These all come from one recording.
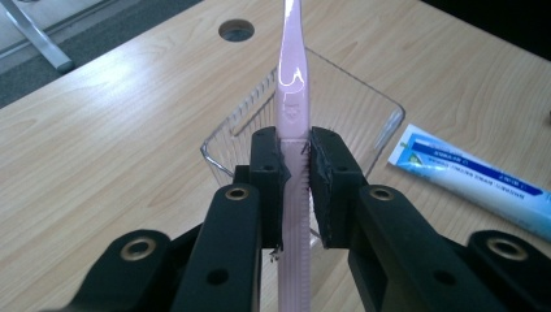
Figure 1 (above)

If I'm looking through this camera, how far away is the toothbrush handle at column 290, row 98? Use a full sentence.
The toothbrush handle at column 290, row 98 has a depth from the camera of 0.097 meters.

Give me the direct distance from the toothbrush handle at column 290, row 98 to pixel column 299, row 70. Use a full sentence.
A string stretched from the toothbrush handle at column 290, row 98 to pixel column 299, row 70 would measure 0.011 meters.

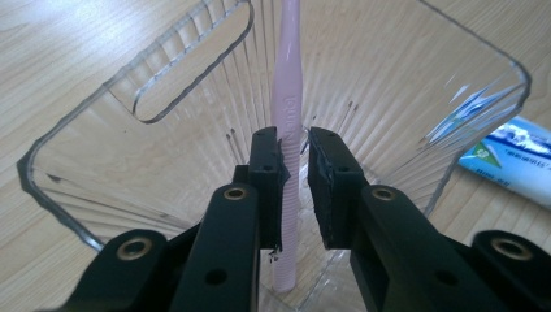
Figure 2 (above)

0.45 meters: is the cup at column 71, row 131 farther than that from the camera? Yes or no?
no

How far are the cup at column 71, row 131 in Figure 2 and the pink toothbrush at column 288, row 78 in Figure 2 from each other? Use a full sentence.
The vector from the cup at column 71, row 131 in Figure 2 to the pink toothbrush at column 288, row 78 in Figure 2 has a length of 0.175 meters.

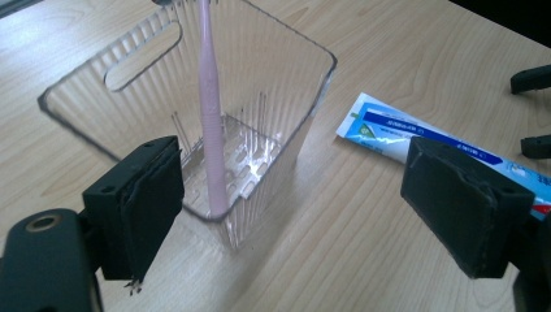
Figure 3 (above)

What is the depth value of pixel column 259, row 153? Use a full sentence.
Pixel column 259, row 153 lies at roughly 0.239 meters from the camera.

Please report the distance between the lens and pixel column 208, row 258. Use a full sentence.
Looking through the camera, pixel column 208, row 258 is about 0.196 meters away.

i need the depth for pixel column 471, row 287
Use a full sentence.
The camera is separated from pixel column 471, row 287 by 0.201 meters.

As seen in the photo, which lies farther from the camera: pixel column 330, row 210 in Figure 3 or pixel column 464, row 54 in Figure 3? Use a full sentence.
Given pixel column 330, row 210 in Figure 3 and pixel column 464, row 54 in Figure 3, the farther one from the lens is pixel column 464, row 54 in Figure 3.

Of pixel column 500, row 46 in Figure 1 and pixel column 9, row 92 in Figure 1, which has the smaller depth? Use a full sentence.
Of pixel column 500, row 46 in Figure 1 and pixel column 9, row 92 in Figure 1, nearest the camera position is pixel column 500, row 46 in Figure 1.

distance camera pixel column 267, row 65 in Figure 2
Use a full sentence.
Measured from the camera, pixel column 267, row 65 in Figure 2 is 0.213 meters away.

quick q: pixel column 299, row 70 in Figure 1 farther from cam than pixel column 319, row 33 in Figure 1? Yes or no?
no

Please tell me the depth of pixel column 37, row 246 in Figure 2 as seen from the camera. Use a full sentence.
Looking through the camera, pixel column 37, row 246 in Figure 2 is about 0.165 meters away.

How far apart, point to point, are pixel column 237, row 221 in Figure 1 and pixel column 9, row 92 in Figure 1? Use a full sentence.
As the crow flies, pixel column 237, row 221 in Figure 1 to pixel column 9, row 92 in Figure 1 is 1.446 meters.

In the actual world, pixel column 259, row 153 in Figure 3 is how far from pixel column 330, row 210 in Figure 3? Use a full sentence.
A straight line from pixel column 259, row 153 in Figure 3 to pixel column 330, row 210 in Figure 3 would be 0.075 meters long.

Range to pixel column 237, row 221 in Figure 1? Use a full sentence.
Pixel column 237, row 221 in Figure 1 sits 0.065 meters from the camera.

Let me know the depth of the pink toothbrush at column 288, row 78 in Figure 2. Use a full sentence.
The camera is separated from the pink toothbrush at column 288, row 78 in Figure 2 by 0.096 meters.

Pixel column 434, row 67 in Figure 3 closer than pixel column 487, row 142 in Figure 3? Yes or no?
no

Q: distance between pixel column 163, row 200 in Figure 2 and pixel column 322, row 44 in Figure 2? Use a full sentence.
The vector from pixel column 163, row 200 in Figure 2 to pixel column 322, row 44 in Figure 2 has a length of 0.163 meters.

